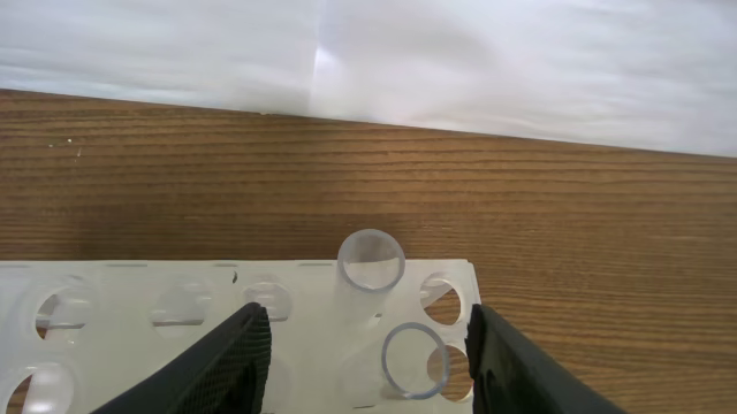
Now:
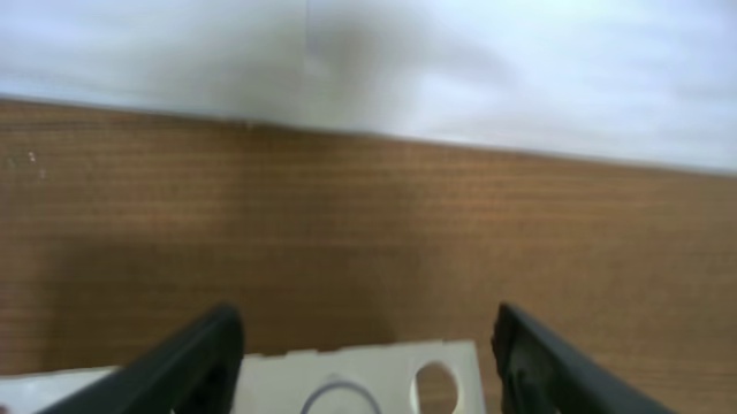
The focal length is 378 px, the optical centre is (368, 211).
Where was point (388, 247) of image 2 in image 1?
[391, 214]
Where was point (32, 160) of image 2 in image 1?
[70, 143]
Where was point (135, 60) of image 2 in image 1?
[169, 50]
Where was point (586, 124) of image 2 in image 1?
[555, 105]
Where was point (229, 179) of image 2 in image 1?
[247, 158]
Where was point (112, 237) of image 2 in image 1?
[143, 206]
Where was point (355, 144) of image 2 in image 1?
[356, 129]
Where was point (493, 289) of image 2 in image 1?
[486, 248]
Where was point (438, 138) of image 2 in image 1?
[428, 124]
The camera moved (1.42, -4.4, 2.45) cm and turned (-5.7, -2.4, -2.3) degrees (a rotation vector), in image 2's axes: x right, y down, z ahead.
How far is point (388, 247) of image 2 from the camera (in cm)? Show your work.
Match in image 1: (391, 214)
Lens distortion: small
Without the rotation = (391, 214) rotated by (5.7, 2.4, 2.3) degrees = (408, 177)
Shift in y = 177 - 247 = -70 px
Pixels from centre = 177 - 211 = -34 px
Depth = (focal length * move down - pixels from centre * move ahead) / shift = (378 * (-4.4) - (-34) * 2.45) / (-70) = (-1663.2 - (-83.3)) / (-70) = -1579.9 / (-70) = 22.6 cm
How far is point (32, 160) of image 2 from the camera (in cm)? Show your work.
Match in image 1: (70, 143)
Lens distortion: small
Without the rotation = (70, 143) rotated by (5.7, 2.4, 2.3) degrees = (92, 95)
Shift in y = 95 - 160 = -65 px
Pixels from centre = 95 - 211 = -116 px
Depth = (focal length * move down - pixels from centre * move ahead) / shift = (378 * (-4.4) - (-116) * 2.45) / (-65) = (-1663.2 - (-284.2)) / (-65) = -1379 / (-65) = 21.2 cm
